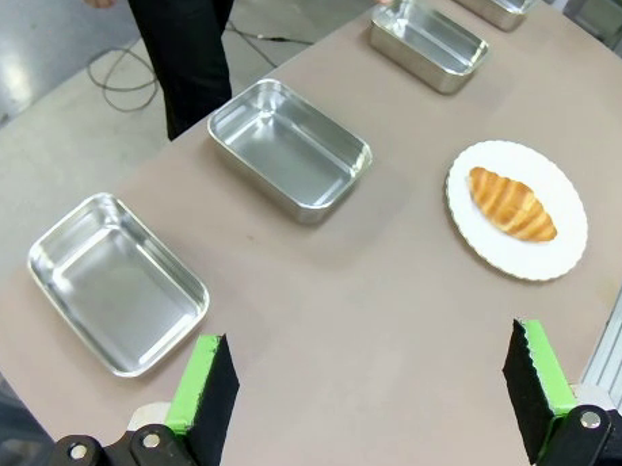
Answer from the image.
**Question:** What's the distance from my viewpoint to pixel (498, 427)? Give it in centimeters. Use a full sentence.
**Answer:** From the lens, pixel (498, 427) is about 50.7cm away.

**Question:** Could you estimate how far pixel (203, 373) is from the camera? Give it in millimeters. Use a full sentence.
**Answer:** Looking through the camera, pixel (203, 373) is about 123mm away.

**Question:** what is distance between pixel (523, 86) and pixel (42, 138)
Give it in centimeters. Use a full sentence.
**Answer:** The actual distance between pixel (523, 86) and pixel (42, 138) is close to 162.1cm.

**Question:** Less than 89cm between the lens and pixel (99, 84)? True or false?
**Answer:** False

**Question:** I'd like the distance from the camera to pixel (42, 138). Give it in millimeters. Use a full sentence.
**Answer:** The camera is separated from pixel (42, 138) by 1630mm.

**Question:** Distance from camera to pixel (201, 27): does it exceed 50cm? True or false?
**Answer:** True

